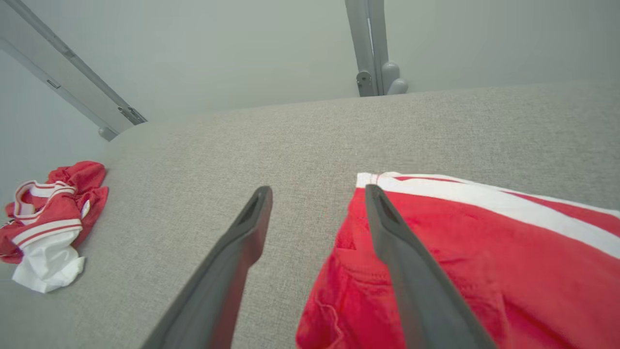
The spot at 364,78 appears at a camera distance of 560 mm.
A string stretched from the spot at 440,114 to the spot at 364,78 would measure 355 mm.
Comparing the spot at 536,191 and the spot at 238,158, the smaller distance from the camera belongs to the spot at 536,191.
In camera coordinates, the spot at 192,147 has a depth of 353 mm.
